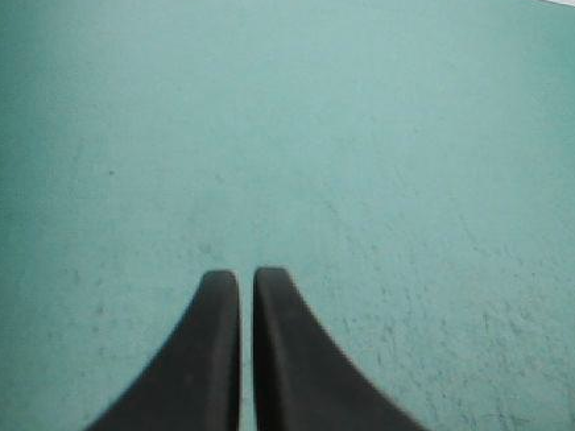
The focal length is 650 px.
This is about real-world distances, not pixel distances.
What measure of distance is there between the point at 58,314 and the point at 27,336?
0.02 metres

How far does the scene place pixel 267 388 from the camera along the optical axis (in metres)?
0.09

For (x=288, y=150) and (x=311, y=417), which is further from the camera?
(x=288, y=150)

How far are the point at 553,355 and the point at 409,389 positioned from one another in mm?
113

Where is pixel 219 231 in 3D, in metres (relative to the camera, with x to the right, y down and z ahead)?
(-0.041, 0.010, 0.397)

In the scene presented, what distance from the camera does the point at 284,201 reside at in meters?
0.43

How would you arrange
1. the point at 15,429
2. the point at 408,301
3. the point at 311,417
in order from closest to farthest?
1. the point at 311,417
2. the point at 15,429
3. the point at 408,301

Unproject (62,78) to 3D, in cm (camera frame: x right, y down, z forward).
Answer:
(-14.6, -8.9, 40.9)

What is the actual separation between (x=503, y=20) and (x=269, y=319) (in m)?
0.61

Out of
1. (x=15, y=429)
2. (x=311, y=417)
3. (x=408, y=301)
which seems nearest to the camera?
(x=311, y=417)

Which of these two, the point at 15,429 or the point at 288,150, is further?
the point at 288,150

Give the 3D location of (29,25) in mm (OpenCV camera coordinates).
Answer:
(-174, -128, 420)

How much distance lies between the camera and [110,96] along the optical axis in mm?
416

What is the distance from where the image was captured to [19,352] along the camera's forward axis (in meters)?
0.32

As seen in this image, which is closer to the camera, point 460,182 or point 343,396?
point 343,396

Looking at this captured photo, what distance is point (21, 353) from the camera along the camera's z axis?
321 millimetres

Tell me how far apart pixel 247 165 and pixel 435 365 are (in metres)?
0.17

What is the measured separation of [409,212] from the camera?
0.46 metres

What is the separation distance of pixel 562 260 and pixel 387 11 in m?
0.25

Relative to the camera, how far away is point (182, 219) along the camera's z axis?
39.1cm

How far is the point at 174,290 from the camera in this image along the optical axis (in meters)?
0.37

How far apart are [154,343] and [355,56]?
0.29 m

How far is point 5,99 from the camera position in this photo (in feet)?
1.27
